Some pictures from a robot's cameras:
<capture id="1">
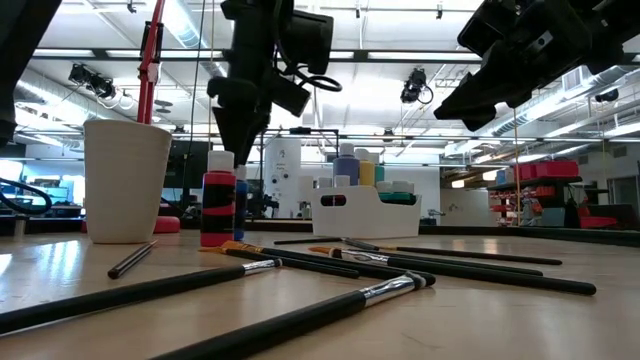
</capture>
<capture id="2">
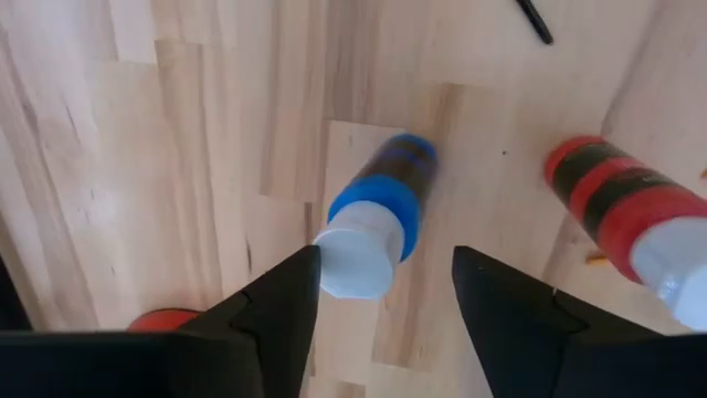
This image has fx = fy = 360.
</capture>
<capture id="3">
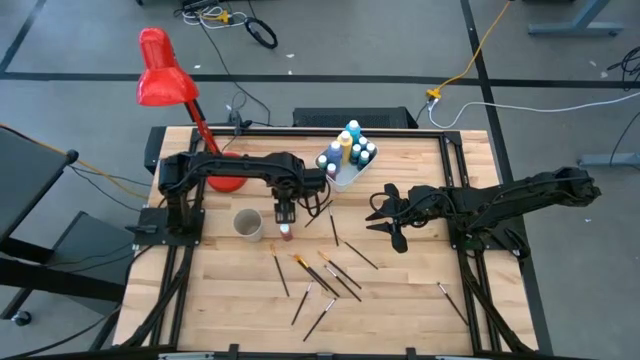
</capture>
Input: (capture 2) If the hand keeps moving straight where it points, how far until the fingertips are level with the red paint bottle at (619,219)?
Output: Close to 1.7cm.
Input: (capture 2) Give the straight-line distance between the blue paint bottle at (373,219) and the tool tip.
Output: About 1.5cm.
